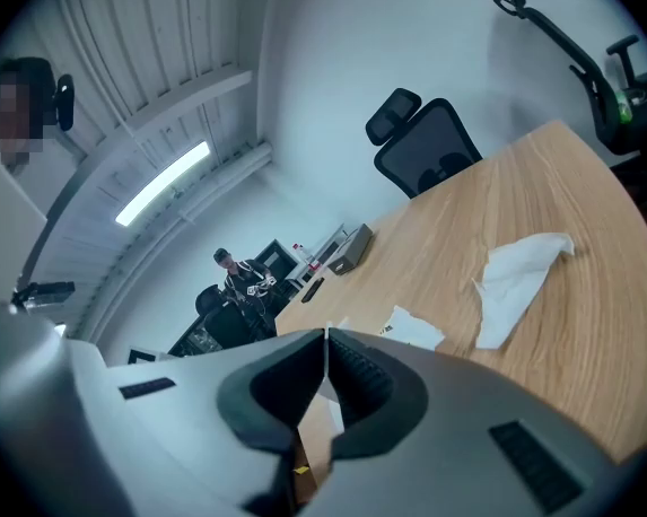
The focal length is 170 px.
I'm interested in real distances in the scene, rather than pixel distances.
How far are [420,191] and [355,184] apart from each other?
108.8 cm

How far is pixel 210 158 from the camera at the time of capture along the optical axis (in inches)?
86.62

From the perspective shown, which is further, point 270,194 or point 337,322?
point 270,194

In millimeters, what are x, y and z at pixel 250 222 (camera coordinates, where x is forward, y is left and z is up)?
(2796, 1280, 610)

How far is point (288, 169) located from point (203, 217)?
1693mm

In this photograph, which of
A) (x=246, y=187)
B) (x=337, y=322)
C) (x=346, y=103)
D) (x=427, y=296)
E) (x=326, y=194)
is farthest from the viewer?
(x=246, y=187)

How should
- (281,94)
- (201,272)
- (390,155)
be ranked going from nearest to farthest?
(390,155) → (281,94) → (201,272)

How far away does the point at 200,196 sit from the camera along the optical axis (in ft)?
6.670

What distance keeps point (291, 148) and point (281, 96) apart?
68.9 centimetres

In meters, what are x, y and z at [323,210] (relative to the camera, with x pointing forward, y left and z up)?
(2.624, 0.001, 0.759)

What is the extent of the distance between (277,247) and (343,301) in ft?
8.800

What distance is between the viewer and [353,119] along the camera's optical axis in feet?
3.953

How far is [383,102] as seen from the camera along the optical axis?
0.948 m

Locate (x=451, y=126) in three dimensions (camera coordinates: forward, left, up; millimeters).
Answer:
(573, -622, 632)

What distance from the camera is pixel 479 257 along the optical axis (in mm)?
206

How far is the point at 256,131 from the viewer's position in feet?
6.623

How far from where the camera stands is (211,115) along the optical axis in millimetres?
1538

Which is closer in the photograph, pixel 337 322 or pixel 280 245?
pixel 337 322

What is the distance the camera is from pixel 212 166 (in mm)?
2396

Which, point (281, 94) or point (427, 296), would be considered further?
point (281, 94)

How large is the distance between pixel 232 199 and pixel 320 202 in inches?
63.23

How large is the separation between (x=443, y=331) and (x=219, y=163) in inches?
137.32

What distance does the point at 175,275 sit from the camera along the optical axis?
2.381 metres
